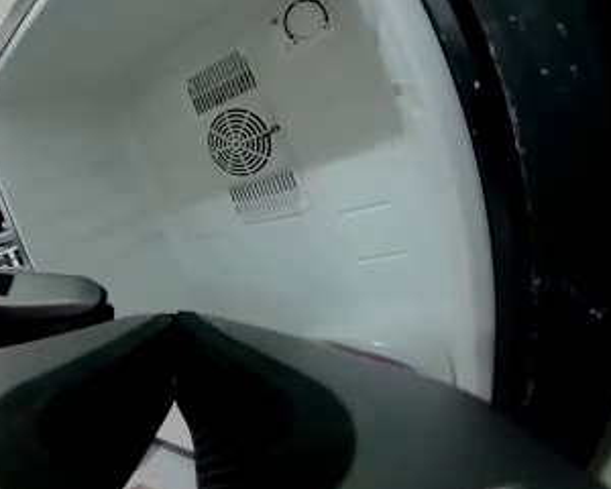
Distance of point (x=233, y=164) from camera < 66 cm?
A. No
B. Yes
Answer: B
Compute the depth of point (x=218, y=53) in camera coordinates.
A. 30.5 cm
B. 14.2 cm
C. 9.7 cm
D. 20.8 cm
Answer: A
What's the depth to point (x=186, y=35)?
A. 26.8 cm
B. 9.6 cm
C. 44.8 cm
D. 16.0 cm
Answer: A
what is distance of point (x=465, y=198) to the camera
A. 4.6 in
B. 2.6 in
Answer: A
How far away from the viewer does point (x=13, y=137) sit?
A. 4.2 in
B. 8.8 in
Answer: B
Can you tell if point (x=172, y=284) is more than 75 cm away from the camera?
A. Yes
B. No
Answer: B
